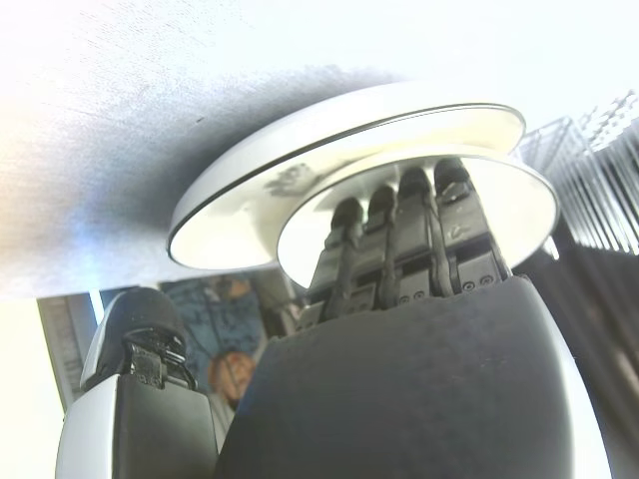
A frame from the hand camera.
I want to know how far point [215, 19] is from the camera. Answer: 75 millimetres.
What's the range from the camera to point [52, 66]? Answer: 72 millimetres.
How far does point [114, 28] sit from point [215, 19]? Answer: 23 millimetres.
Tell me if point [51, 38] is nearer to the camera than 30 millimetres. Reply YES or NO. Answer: NO.
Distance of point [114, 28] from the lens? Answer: 69 millimetres.
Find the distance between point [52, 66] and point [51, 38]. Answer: 8 millimetres.
